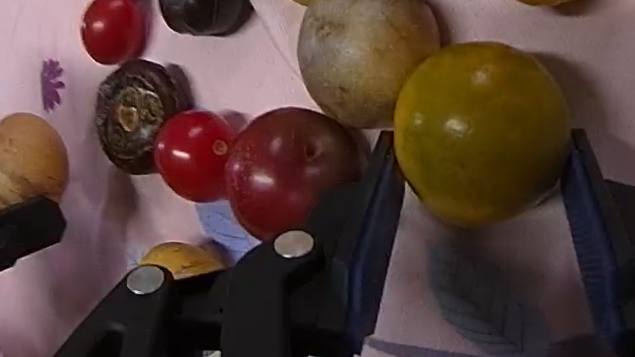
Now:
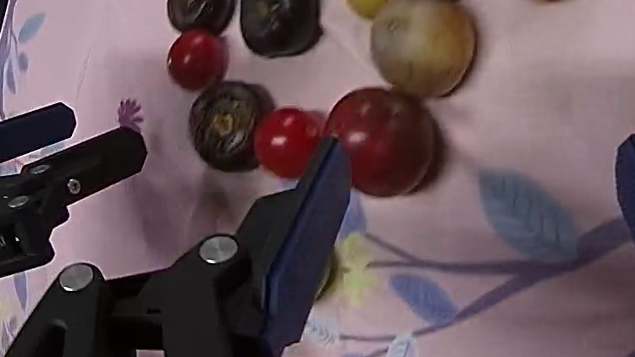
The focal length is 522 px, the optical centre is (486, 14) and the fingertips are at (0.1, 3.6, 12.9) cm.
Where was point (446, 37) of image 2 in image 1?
[397, 54]
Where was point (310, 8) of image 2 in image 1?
out of view
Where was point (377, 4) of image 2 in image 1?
out of view
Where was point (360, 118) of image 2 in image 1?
[269, 155]
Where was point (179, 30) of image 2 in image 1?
out of view
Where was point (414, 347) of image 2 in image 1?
out of view
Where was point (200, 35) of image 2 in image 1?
out of view
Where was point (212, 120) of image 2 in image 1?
[116, 111]
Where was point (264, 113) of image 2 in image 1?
[173, 113]
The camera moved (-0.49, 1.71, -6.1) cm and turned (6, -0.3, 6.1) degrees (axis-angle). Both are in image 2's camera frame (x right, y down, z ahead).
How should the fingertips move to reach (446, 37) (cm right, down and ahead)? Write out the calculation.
Same point in image 1: (397, 54)
Lens distortion: small
Corrected for the turn = (397, 54) rotated by (-6, 0.3, -6.1) degrees = (406, 119)
Disparity in y = 119 - 37 = 82 px
Pixels from centre = 119 - 14 = 105 px
Depth = (focal length * move down - pixels from centre * move ahead) / disparity = (522 * 1.71 - 105 * (-6.1)) / 82 = (892.62 - (-640.5)) / 82 = 1533.12 / 82 = 18.7 cm
Right of the camera = (x - centre x) * depth / focal length = (446 - 486) * 18.7 / 522 = -1.4 cm
Down from the camera = (y - centre y) * depth / focal length = (37 - 14) * 18.7 / 522 = 0.8 cm
From the fingertips = (right, down, depth) - fingertips = (-1.4, 0.8, 18.7) - (0.1, 3.6, 12.9) = (-1.5, -2.8, 5.8) cm
Between the fingers? no
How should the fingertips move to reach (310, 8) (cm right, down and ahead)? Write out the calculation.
Same point in image 1: out of view, so can't triangulate
Estimated depth ≈ 22.3 cm
Right of the camera ≈ -7.9 cm
Down from the camera ≈ -0.2 cm
From the fingertips = (right, down, depth) - fingertips = (-7.9, -0.2, 22.3) - (0.1, 3.6, 12.9) = (-8.0, -3.8, 9.4) cm
Between the fingers? no
